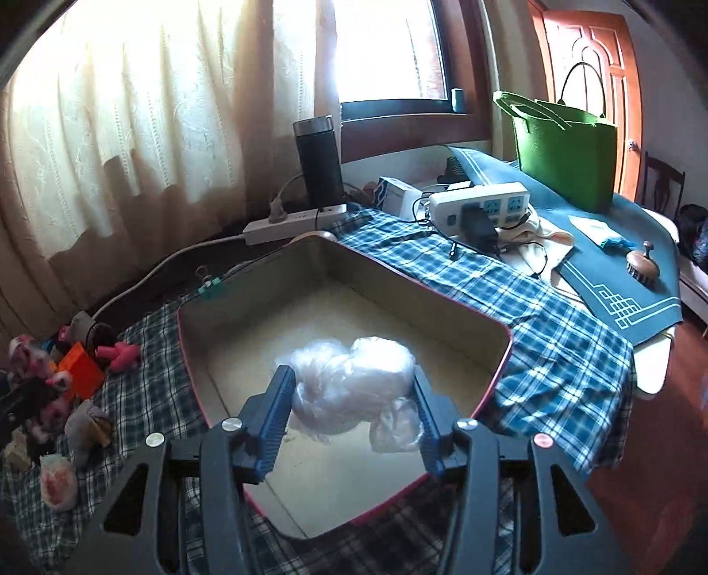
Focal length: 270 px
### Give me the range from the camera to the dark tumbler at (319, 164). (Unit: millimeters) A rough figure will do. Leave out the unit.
423

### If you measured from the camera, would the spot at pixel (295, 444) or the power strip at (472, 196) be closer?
spot at pixel (295, 444)

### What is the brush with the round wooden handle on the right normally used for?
Scrubbing or cleaning

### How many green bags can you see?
One

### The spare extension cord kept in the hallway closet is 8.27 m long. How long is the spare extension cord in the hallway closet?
8.27 m

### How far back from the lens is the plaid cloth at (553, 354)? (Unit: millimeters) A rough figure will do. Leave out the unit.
186

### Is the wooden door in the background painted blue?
No, it's orange-brown

